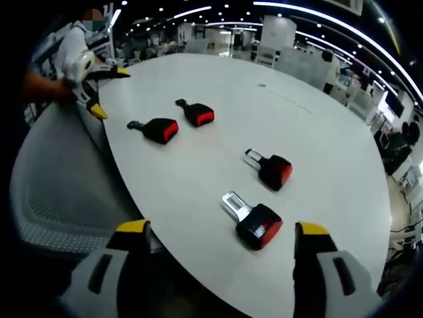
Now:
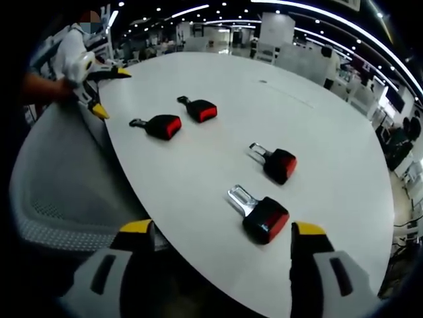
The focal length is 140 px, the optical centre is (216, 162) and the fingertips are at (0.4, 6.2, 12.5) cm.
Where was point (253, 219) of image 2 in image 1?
[246, 225]
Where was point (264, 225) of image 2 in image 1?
[257, 232]
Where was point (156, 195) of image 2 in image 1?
[152, 199]
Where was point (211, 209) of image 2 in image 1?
[206, 214]
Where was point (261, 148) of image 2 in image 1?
[257, 154]
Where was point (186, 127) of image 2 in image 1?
[183, 131]
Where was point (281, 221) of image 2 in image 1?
[274, 228]
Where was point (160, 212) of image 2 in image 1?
[156, 216]
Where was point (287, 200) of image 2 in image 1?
[280, 207]
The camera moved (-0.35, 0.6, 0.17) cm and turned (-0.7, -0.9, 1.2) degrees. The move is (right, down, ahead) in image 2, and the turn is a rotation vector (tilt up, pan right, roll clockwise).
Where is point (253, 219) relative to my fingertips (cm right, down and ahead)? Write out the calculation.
Match in image 1: (246, 225)
Lens distortion: small
Without the rotation = (246, 225) rotated by (0.7, 0.9, -1.2) degrees = (249, 223)
Disparity in x = 249 − 253 = -4 px, too small to triangulate
Estimated depth ≈ 15.3 cm
Right of the camera ≈ 4.4 cm
Down from the camera ≈ 6.8 cm
Offset = (right, down, depth) − fingertips = (4.4, 6.8, 15.3) − (0.4, 6.2, 12.5) = (4.0, 0.6, 2.8) cm
Is that point where the fingertips would close? no
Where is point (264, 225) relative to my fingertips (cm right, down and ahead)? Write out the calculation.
Match in image 1: (257, 232)
Lens distortion: too large to triangulate
Estimated depth ≈ 14.4 cm
Right of the camera ≈ 5.6 cm
Down from the camera ≈ 7.4 cm
Offset = (right, down, depth) − fingertips = (5.6, 7.4, 14.4) − (0.4, 6.2, 12.5) = (5.2, 1.2, 1.9) cm
Is that point where the fingertips would close? no
